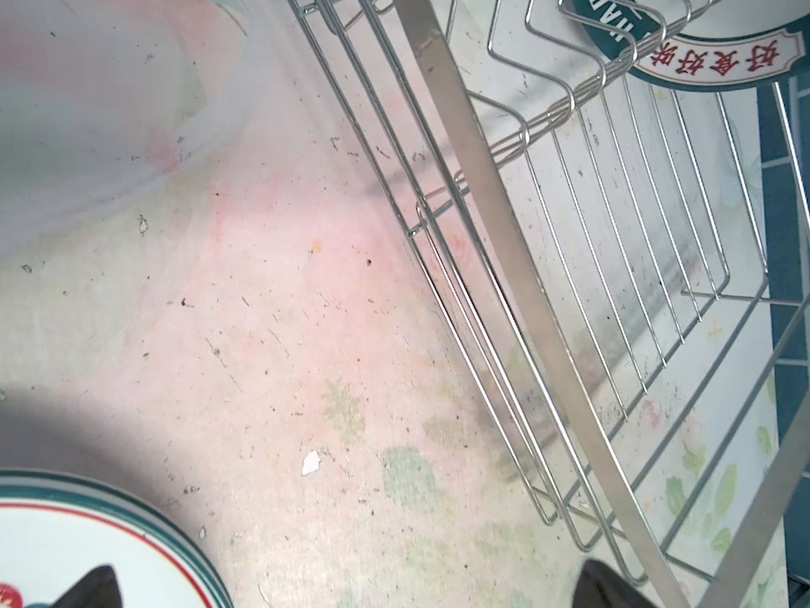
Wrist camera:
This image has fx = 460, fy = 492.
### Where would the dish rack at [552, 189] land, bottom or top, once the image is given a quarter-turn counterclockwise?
Top.

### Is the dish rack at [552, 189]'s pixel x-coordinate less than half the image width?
No.

